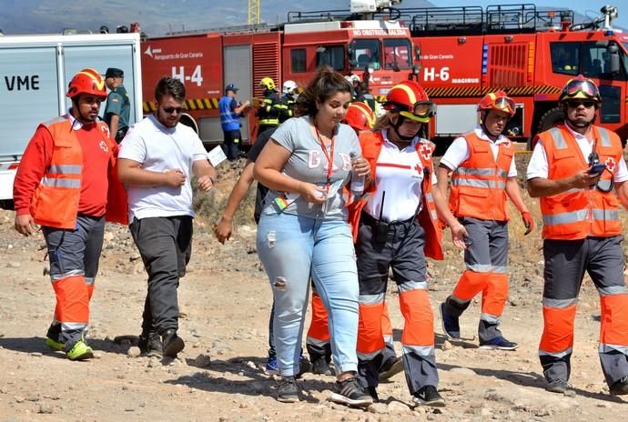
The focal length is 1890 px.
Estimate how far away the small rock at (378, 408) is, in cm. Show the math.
Opposite edges: (368, 408), (389, 409)
True size ≈ 11.6 cm
Size in the image = √((389 − 368)² + (409 − 408)²) = 21 px
Depth = focal length × true size / size in the image = 1890 × 11.6 / 21 = 1044.0 cm
